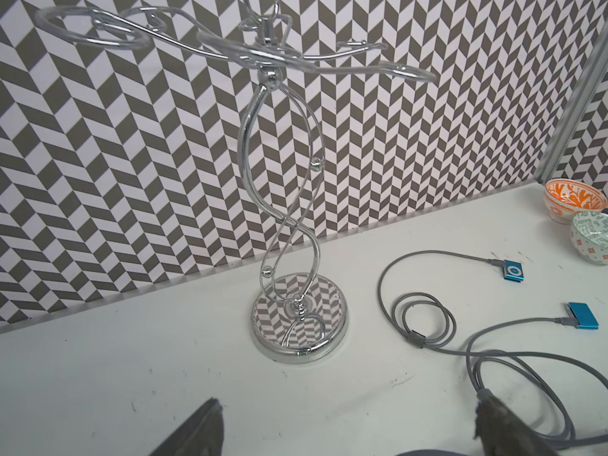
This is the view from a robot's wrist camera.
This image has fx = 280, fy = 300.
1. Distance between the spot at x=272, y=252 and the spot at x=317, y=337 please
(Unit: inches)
roughly 8.1 inches
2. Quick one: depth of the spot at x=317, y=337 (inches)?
It's roughly 15.2 inches from the lens.
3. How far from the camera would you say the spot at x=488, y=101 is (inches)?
It's about 21.0 inches away.
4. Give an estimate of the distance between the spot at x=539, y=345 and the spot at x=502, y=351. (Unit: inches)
Around 2.5 inches, point to point.
